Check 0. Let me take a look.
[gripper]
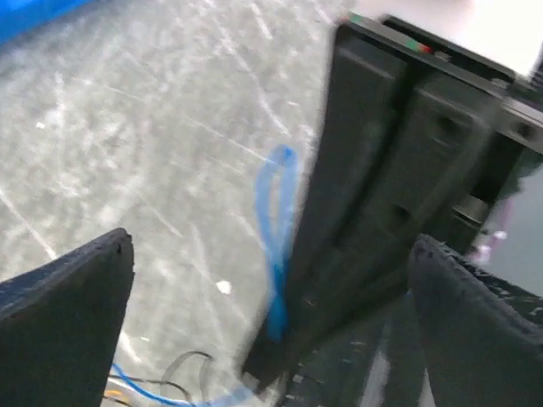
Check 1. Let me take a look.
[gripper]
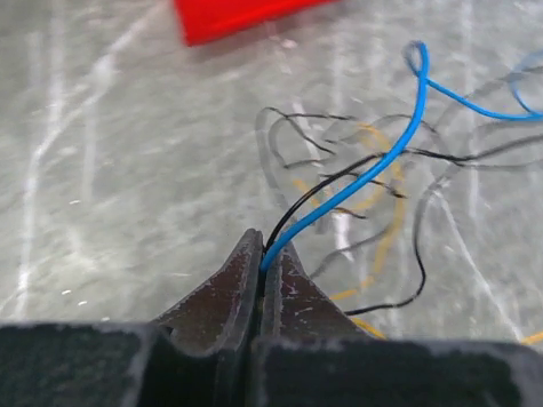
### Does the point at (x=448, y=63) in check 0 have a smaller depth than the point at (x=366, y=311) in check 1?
Yes.

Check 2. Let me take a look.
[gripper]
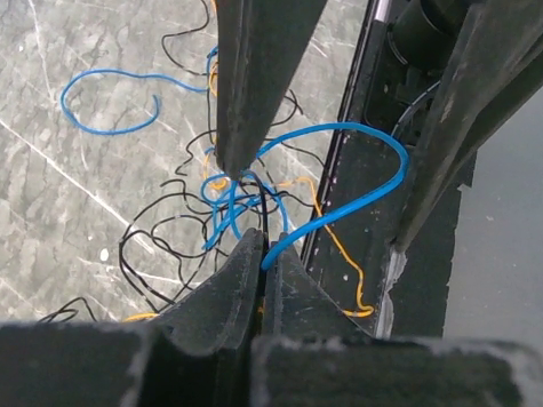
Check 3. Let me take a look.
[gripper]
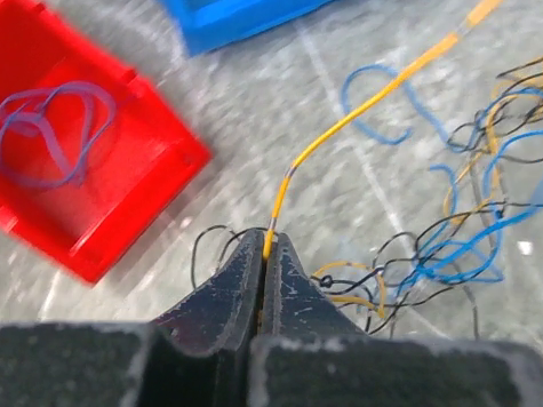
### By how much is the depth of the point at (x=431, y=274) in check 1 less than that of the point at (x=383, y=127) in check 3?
5.3 centimetres.

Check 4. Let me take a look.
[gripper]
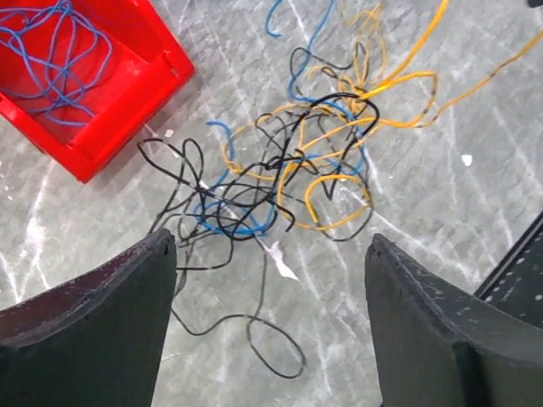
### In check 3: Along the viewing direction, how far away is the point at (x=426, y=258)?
34.5 centimetres.

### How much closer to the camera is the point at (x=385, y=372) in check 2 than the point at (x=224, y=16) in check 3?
32.2 centimetres.

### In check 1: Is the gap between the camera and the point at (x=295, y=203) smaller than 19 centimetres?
No.

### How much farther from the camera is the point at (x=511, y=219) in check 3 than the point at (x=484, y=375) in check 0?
26.0 centimetres.

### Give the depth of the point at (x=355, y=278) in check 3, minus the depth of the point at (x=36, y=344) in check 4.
27.5 centimetres.

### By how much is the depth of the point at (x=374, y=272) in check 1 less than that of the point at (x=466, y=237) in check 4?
6.7 centimetres.

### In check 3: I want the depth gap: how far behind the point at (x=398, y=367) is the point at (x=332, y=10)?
38.2 centimetres.

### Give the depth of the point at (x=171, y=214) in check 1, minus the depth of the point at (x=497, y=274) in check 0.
-19.9 centimetres.

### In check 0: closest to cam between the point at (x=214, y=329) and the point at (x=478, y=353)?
The point at (x=478, y=353).

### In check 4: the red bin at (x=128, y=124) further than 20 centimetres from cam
Yes.

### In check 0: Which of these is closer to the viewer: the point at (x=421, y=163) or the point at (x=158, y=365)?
The point at (x=421, y=163).

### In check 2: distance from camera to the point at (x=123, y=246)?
35.0 centimetres.

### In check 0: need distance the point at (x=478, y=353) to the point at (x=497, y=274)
44.9 centimetres.

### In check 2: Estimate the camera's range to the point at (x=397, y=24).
42.8 centimetres.

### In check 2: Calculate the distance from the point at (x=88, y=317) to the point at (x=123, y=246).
5.2 centimetres.

